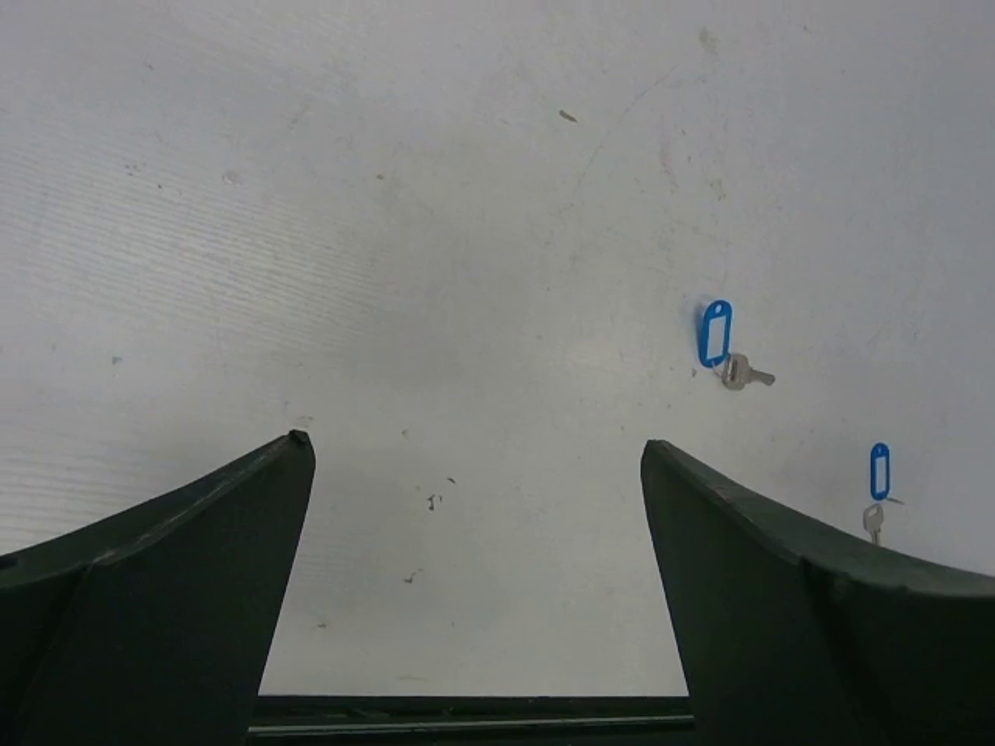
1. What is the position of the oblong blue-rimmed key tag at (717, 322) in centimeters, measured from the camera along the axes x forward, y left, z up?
(41.7, -15.3, 3.9)
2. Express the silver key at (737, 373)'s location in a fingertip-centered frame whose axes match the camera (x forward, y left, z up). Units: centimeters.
(28.3, -17.8, 2.2)
